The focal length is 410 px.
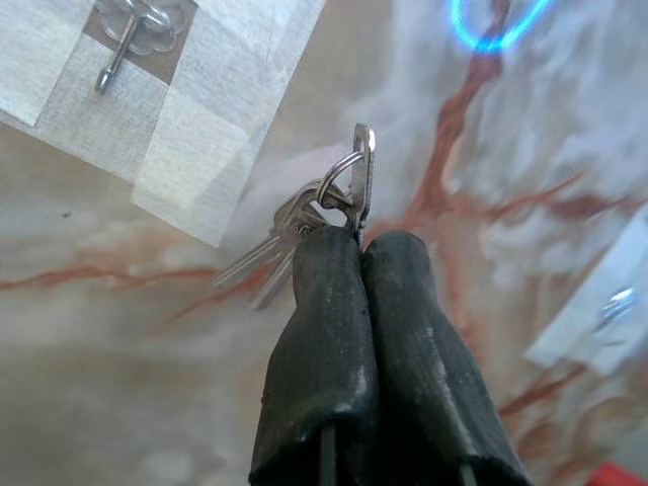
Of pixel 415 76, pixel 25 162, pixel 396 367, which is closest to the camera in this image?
pixel 396 367

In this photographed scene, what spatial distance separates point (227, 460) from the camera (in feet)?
0.688

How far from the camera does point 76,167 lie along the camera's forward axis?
0.128 metres

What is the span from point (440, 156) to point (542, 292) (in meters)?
0.118

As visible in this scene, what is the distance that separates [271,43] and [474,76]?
0.082 metres

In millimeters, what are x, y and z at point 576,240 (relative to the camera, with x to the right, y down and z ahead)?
(138, -1, 225)

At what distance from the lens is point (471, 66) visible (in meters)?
0.159

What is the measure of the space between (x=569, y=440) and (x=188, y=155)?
36.8 cm

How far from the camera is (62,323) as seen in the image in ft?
0.488

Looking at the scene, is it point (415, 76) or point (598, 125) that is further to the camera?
point (598, 125)

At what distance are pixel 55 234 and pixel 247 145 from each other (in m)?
0.070

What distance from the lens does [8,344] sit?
14.6 cm

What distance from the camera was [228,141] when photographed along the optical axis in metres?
0.140

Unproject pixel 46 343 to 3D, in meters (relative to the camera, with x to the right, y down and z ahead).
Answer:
(-0.104, 0.038, 0.150)

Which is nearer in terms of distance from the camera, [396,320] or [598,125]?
[396,320]

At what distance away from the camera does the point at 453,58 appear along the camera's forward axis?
0.155 meters

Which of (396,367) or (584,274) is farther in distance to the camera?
(584,274)

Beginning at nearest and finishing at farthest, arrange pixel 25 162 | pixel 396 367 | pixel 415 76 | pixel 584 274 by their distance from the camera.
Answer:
pixel 396 367
pixel 25 162
pixel 415 76
pixel 584 274

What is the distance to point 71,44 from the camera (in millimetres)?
115

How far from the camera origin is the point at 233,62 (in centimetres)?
13.0

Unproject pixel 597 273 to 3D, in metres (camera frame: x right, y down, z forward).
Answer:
(0.163, 0.020, 0.245)

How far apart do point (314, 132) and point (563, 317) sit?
20.3 cm

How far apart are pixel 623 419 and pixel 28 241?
44.1cm
